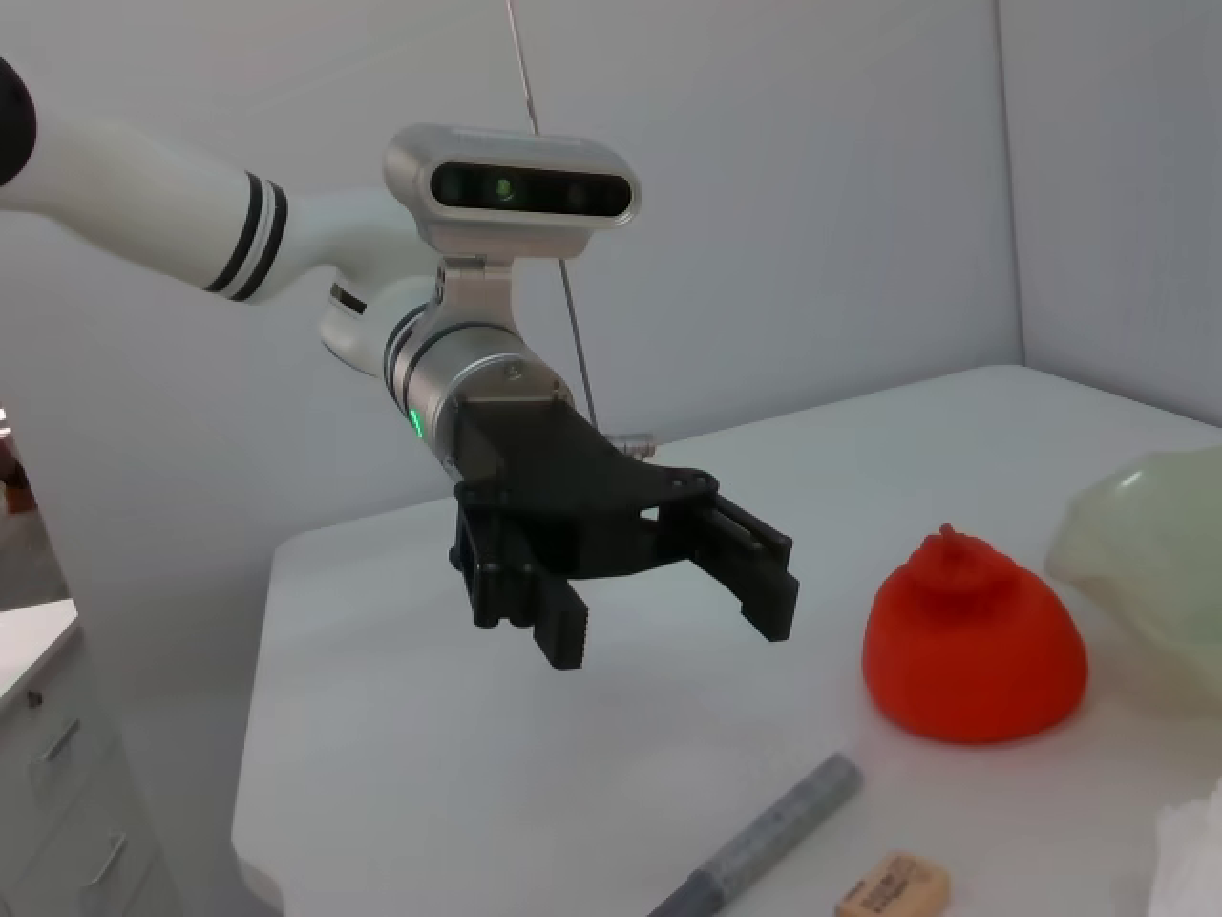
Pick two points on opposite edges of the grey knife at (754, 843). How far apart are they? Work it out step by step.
Real span: about 1.6 cm
Endpoints: (743, 830), (774, 866)
Span in the image = sqrt((774 - 743)^2 + (866 - 830)^2) = 48 px
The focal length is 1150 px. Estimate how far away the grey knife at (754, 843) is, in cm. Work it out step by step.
Depth = focal length * real span / span in the image = 1150 * 1.6 / 48 = 38.3 cm
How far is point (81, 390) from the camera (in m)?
0.809
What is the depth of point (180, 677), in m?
0.879
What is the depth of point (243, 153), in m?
0.793
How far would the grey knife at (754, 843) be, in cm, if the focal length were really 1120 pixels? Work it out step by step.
Depth = focal length * real span / span in the image = 1120 * 1.6 / 48 = 37.3 cm
